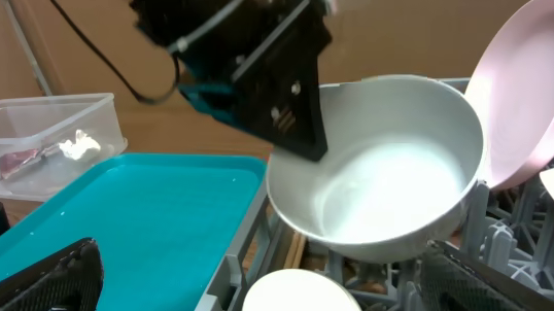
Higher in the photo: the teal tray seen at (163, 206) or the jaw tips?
the teal tray seen at (163, 206)

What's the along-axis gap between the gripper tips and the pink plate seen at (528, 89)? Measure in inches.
8.9

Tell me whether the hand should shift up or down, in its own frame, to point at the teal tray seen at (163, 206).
down

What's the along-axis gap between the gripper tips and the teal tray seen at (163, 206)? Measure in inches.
11.4

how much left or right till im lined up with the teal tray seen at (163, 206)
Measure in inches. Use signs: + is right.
-5.1

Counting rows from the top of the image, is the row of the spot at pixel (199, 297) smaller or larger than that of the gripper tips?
larger

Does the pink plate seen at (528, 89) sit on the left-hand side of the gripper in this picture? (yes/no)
no

